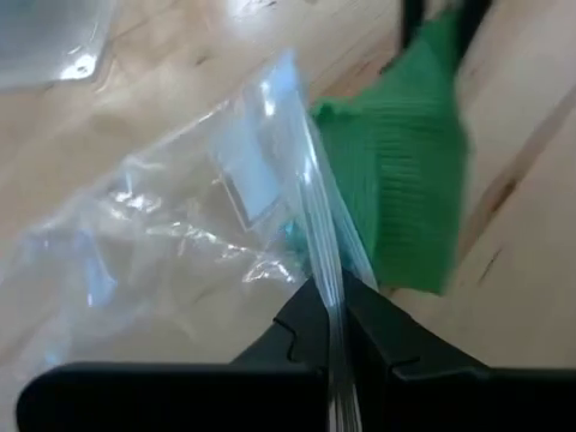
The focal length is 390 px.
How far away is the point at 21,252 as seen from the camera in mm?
197

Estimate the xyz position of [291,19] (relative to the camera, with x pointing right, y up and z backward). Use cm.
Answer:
(0.2, 13.7, -27.1)

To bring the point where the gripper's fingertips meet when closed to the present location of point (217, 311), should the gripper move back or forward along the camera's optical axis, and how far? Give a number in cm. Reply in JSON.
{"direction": "forward", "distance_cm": 6.4}

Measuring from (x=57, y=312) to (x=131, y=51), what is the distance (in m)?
0.183

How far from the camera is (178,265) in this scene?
0.608 ft

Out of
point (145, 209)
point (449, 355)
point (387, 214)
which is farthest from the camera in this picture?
point (145, 209)

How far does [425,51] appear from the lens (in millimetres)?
147

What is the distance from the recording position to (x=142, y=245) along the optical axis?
192mm

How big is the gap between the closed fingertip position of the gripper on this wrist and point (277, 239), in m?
0.072

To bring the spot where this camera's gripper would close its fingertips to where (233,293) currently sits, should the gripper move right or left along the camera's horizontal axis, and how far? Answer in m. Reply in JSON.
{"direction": "left", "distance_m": 0.035}

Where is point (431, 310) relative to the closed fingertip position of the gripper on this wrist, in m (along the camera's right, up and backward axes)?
(0.053, -0.021, -0.060)

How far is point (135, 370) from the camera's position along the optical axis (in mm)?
35

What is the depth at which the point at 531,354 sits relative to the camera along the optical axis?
0.517ft

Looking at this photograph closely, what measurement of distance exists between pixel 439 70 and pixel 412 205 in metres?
0.054

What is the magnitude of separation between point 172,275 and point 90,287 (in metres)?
0.040

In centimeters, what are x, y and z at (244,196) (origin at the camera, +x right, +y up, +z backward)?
(-2.2, 1.0, -19.5)

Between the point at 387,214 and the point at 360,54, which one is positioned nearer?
the point at 387,214

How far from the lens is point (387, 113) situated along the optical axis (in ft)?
0.464

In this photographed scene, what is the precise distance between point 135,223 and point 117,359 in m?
0.066

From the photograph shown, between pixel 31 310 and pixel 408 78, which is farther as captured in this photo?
pixel 31 310

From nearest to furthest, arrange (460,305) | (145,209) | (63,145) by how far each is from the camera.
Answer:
(460,305)
(145,209)
(63,145)

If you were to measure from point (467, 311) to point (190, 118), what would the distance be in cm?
18.2

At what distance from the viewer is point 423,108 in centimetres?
13.9

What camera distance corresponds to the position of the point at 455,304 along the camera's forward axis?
0.170 m

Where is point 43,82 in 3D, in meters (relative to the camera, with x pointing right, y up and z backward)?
(-0.164, 0.090, -0.259)

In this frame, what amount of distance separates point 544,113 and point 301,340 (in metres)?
0.220

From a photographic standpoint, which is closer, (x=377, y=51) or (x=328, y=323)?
(x=328, y=323)
